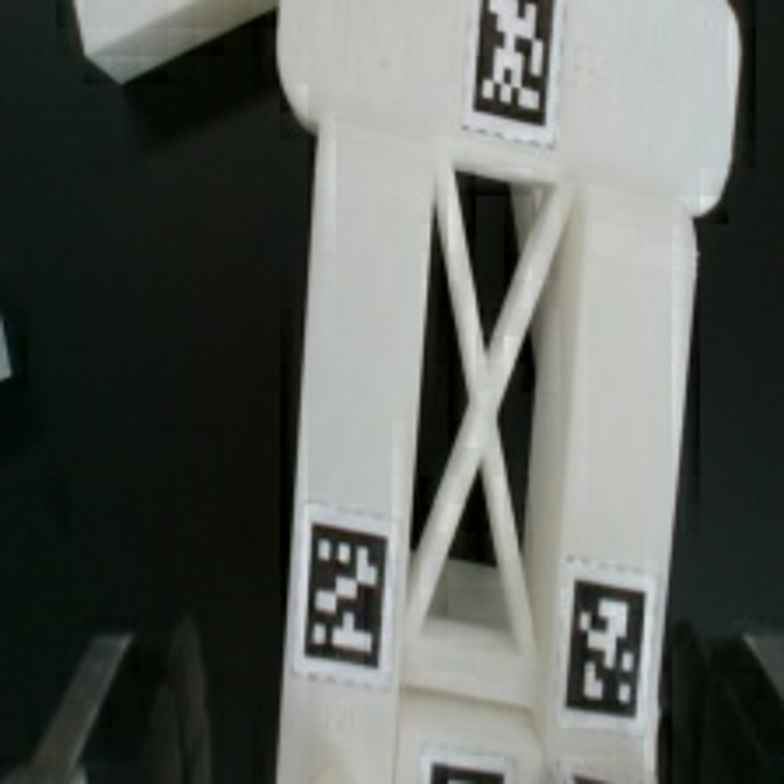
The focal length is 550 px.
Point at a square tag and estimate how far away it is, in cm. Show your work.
Position in the image: (348, 558)
Opposite edges: (300, 593), (391, 597)
Span in pixels = sqrt((391 - 300)**2 + (597 - 593)**2) = 91 px
Actual span ~ 2.4 cm
Depth = focal length * actual span / span in pixels = 550 * 2.4 / 91 = 14.5 cm
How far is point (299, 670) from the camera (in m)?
0.144
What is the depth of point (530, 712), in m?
0.156
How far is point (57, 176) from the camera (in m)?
0.226
